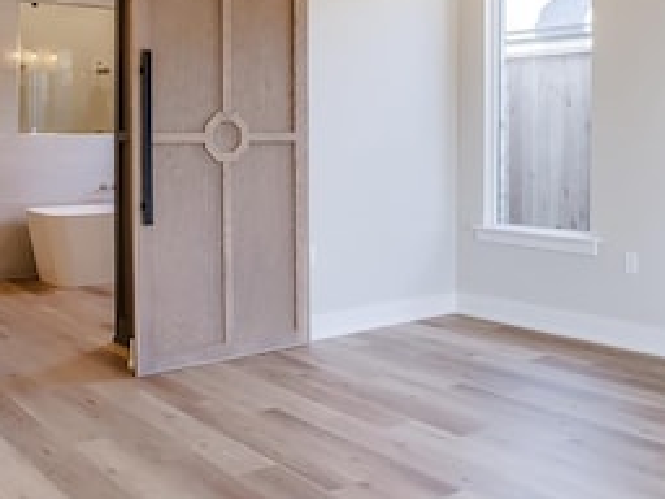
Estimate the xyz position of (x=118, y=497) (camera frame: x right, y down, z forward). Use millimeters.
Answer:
(-671, 780, 2956)

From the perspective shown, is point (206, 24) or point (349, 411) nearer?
point (349, 411)

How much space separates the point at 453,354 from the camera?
4.68 m

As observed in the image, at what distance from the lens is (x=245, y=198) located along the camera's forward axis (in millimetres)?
4733

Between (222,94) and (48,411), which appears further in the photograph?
(222,94)

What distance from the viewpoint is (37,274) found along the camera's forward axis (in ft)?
24.2

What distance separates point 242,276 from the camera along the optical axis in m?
4.75

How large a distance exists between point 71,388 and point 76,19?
14.4ft

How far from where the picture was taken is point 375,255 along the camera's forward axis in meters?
5.35

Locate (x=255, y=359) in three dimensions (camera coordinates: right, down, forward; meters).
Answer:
(-0.38, 0.56, 4.68)

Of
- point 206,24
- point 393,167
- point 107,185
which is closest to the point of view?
point 206,24

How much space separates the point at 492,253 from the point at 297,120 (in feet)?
5.09

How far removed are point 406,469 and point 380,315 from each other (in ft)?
7.52

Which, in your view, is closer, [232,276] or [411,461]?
[411,461]

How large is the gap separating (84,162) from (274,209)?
337 cm

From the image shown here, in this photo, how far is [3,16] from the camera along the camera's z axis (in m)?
7.17

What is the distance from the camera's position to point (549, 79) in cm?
517

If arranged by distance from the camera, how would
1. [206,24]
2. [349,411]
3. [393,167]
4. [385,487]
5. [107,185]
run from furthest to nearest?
[107,185], [393,167], [206,24], [349,411], [385,487]

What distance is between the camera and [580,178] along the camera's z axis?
16.5 feet

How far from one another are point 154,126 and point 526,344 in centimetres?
232

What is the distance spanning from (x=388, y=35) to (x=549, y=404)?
2523mm

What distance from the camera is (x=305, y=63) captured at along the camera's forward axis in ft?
15.9

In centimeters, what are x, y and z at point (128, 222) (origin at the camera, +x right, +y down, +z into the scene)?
(-107, -16, 476)
